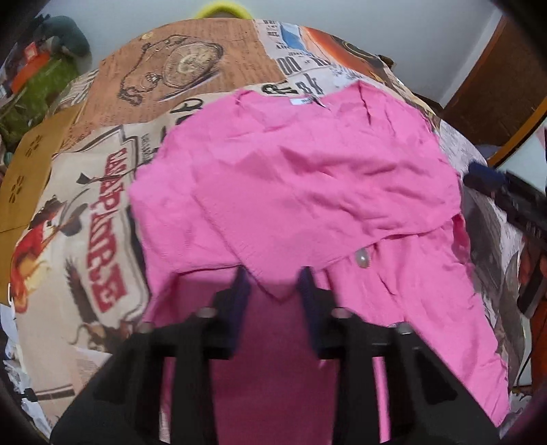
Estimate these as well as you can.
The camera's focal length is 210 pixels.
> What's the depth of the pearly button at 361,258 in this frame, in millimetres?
Somewhere near 129 mm.
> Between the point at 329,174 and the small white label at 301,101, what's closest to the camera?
It's the point at 329,174.
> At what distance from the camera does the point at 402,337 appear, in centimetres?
Estimated at 6.0 cm.
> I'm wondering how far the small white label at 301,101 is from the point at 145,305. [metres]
0.250 m
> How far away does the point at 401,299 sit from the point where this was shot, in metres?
Looks like 0.124 m.
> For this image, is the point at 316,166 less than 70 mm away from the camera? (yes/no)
no
